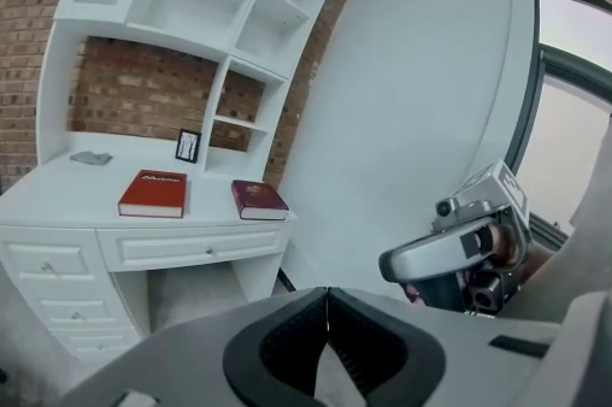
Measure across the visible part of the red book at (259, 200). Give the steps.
Real size ≈ 16.0 cm
Opposite edges: (235, 198), (283, 202)
Size in pixels = √((283 - 235)² + (202 - 198)²) = 48 px
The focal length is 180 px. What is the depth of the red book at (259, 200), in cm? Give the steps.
Distance = focal length × real size / size in pixels = 180 × 16.0 / 48 = 60.0 cm
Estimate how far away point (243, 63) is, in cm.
58.9
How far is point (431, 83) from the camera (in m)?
0.61
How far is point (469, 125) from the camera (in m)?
0.52
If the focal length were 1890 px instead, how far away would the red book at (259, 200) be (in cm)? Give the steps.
Distance = focal length × real size / size in pixels = 1890 × 16.0 / 48 = 630.0 cm
